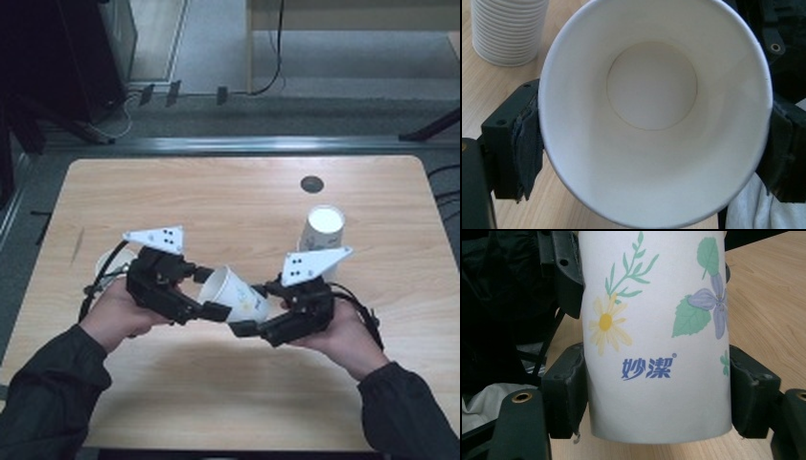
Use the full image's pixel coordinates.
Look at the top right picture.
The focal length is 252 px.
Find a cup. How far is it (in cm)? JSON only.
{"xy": [652, 107], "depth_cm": 13.3}
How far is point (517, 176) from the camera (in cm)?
7.1
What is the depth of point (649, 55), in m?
0.128
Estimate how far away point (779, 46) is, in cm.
13.8
